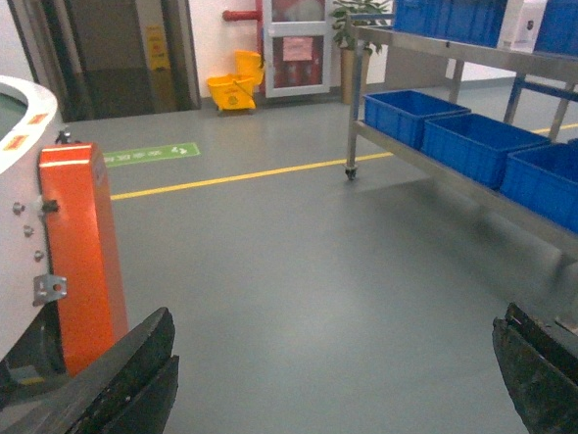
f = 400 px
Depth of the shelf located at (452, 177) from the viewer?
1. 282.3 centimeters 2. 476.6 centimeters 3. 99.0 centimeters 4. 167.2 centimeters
4
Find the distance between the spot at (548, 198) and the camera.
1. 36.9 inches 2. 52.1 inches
2
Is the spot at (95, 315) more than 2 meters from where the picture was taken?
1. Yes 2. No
2
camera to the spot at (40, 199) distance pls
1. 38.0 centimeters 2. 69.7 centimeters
2
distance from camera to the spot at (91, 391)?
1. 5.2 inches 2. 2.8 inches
2
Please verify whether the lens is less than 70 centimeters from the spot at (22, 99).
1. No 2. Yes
1
